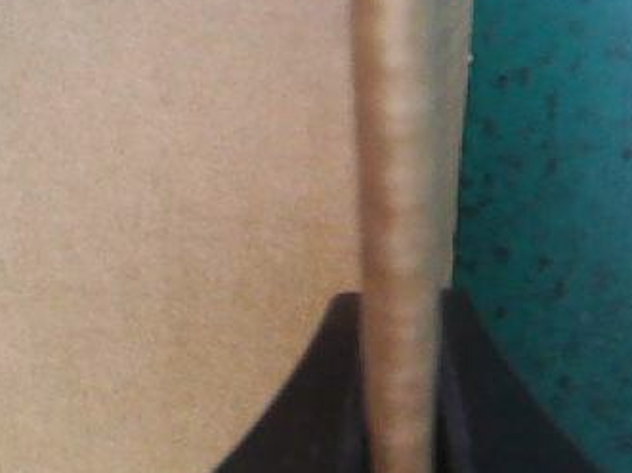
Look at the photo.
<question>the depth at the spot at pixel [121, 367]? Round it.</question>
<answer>8 in</answer>
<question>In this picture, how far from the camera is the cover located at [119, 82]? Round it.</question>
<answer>7 in</answer>
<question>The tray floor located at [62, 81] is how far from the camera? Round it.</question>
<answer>7 in</answer>
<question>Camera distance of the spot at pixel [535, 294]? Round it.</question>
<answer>8 in</answer>
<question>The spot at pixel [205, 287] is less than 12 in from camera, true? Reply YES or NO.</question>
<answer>YES</answer>
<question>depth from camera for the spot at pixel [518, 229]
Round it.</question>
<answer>8 in</answer>
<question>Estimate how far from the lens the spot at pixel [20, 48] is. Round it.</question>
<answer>7 in</answer>
